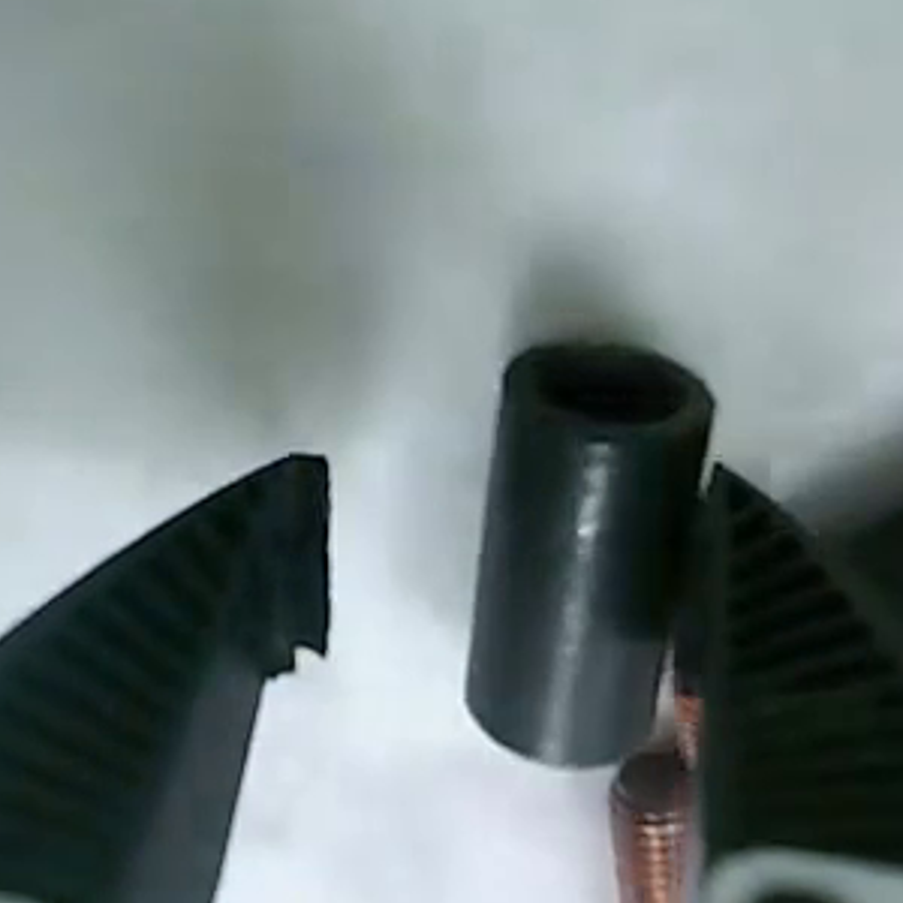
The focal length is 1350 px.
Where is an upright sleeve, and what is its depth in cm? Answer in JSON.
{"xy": [594, 555], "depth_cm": 11.1}
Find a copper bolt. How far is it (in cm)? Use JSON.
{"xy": [654, 871], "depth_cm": 13.6}
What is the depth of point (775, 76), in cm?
11.2
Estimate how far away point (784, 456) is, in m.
0.126
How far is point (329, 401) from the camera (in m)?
0.124
